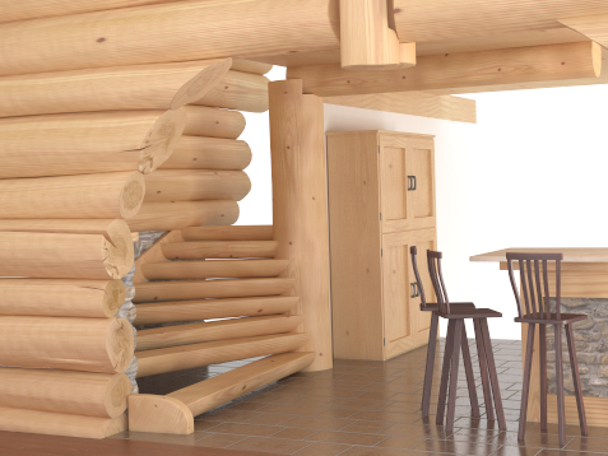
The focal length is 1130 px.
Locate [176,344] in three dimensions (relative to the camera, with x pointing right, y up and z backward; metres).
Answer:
(-1.15, -1.05, -10.19)

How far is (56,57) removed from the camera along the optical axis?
27.7ft

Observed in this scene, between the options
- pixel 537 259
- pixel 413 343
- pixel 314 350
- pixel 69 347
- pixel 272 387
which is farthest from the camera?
pixel 413 343

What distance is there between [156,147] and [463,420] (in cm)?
313

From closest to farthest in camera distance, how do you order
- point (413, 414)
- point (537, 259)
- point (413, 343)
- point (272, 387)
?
point (537, 259), point (413, 414), point (272, 387), point (413, 343)

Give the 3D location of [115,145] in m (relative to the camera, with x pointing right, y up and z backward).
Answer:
(-1.40, 0.61, -8.31)

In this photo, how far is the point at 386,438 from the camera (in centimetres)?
819

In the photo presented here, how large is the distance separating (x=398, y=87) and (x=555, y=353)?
3733 mm

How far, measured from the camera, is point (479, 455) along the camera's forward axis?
7.65 m

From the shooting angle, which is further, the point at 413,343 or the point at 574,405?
the point at 413,343

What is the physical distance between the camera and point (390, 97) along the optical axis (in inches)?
544

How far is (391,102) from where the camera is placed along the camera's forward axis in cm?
1386

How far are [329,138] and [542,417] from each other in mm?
4561

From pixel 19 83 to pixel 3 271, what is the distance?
4.86 ft

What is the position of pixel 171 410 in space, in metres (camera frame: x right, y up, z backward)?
(-1.00, -1.37, -8.47)

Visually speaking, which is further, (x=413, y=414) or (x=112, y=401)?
(x=413, y=414)

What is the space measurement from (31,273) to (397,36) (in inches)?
134

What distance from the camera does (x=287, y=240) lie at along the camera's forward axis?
37.0 ft

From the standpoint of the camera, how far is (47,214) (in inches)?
341

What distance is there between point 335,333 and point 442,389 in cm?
348

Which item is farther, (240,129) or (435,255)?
(240,129)

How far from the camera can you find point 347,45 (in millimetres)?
7318

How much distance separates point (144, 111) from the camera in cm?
831
